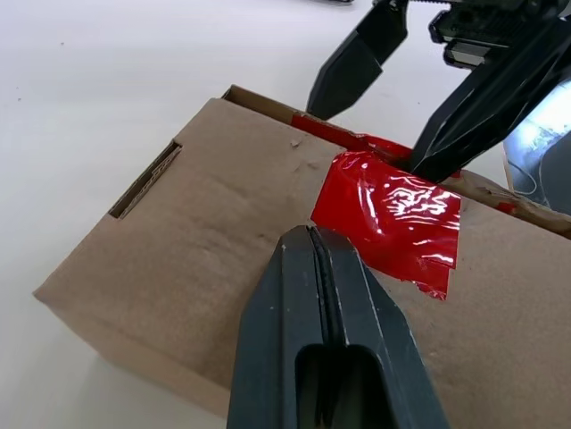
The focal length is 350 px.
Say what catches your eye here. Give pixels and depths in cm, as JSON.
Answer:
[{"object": "red tape", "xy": [393, 214], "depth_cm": 11.1}]

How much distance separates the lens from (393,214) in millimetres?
111

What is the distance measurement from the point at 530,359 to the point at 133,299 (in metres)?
0.103

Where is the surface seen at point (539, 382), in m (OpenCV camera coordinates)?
(0.065, 0.042, 0.087)

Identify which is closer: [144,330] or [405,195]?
[144,330]

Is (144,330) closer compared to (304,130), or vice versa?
(144,330)

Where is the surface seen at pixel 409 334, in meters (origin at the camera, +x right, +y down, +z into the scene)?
(0.022, 0.021, 0.062)

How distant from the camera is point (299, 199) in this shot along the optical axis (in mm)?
112

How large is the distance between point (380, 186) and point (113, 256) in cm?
8.3

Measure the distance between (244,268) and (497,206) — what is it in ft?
0.301

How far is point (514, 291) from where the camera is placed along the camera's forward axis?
10.1 centimetres

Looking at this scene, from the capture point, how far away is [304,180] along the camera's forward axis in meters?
0.117

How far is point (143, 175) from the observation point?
0.354 ft

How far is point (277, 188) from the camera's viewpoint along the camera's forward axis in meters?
0.114

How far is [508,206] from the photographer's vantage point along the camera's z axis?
0.398 ft

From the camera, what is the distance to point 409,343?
60 mm
